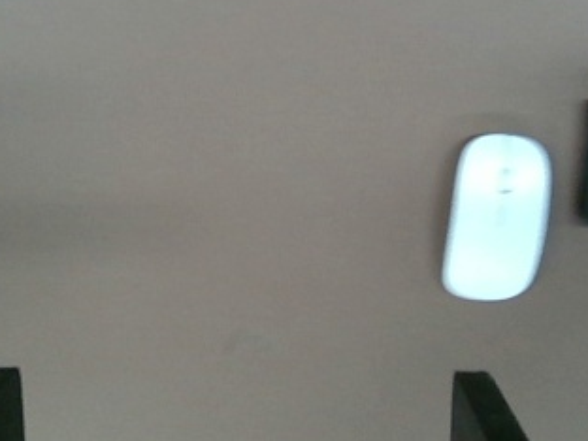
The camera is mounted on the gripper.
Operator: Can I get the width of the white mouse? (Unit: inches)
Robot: 2.5
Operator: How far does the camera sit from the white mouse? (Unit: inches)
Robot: 18.1
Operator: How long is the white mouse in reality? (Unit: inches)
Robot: 4.3
